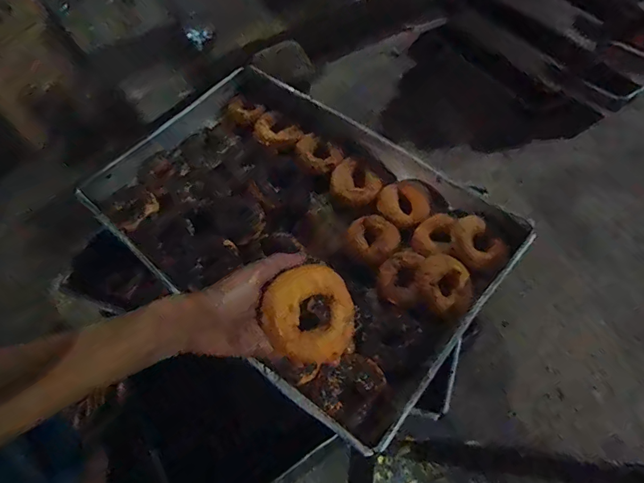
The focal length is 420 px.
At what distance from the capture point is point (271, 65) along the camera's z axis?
3.730 feet

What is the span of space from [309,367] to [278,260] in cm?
21.6

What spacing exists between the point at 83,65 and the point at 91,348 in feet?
2.759

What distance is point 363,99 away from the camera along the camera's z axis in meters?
1.246

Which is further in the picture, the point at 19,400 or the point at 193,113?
the point at 193,113

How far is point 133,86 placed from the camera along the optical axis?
1.050 metres

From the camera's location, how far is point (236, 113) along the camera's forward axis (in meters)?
0.835

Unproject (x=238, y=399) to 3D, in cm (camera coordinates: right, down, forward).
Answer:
(-13.5, 25.3, 68.1)

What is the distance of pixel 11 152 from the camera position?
105.4cm

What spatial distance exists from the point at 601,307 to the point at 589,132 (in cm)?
47.6

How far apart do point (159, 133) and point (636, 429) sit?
93.5 cm

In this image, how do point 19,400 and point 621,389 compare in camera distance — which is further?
point 621,389

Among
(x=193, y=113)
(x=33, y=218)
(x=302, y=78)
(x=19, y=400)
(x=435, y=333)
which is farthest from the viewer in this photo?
(x=302, y=78)

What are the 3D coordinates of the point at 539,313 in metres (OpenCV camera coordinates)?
(0.423, 0.140, 0.823)

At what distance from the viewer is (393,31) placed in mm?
1267

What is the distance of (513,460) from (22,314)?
0.842 m

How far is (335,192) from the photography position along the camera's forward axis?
732 millimetres

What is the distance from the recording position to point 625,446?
25.83 inches

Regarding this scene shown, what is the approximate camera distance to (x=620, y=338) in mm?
771

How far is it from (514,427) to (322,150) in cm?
57.0

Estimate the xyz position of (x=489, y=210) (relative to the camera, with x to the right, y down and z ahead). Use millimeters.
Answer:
(265, -48, 669)

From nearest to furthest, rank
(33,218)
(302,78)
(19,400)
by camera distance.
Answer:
(19,400) < (33,218) < (302,78)

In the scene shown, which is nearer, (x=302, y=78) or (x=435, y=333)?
(x=435, y=333)
